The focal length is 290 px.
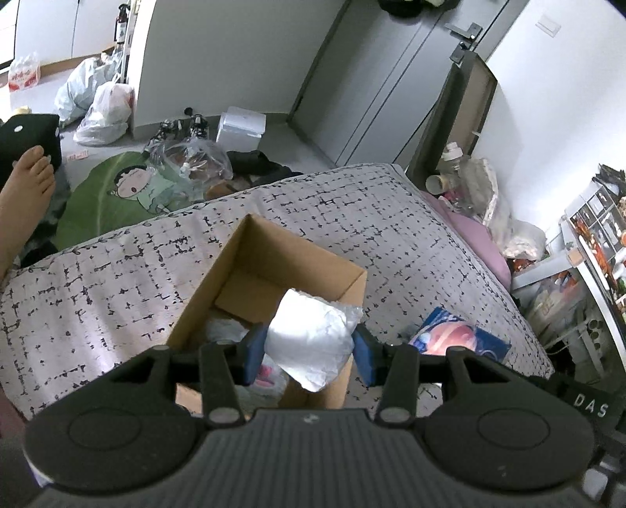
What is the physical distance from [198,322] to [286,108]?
1.53 metres

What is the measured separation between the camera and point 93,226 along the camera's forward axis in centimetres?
74.1

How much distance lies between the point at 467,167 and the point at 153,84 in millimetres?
1194

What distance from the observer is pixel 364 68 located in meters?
1.14

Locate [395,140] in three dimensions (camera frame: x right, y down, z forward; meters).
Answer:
(0.381, -0.536, 1.179)

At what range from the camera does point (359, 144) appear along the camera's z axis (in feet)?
4.32

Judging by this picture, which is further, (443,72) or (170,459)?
(443,72)

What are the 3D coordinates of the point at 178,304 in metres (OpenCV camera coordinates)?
(-0.150, 0.050, 0.307)

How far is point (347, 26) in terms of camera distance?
3.572 ft

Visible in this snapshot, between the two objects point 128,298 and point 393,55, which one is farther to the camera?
point 393,55

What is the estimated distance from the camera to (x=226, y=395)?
0.218 feet

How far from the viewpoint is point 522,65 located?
0.65 m

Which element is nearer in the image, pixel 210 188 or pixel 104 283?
pixel 104 283

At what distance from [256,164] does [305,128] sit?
1.801 ft

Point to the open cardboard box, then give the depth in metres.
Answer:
(250, 270), 0.362 metres

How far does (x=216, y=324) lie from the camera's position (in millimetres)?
260

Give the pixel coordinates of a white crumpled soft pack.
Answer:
[311, 340]

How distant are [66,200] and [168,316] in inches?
33.85

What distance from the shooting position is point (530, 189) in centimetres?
81.5

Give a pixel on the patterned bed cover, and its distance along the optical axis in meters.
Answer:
(117,274), 0.286 meters
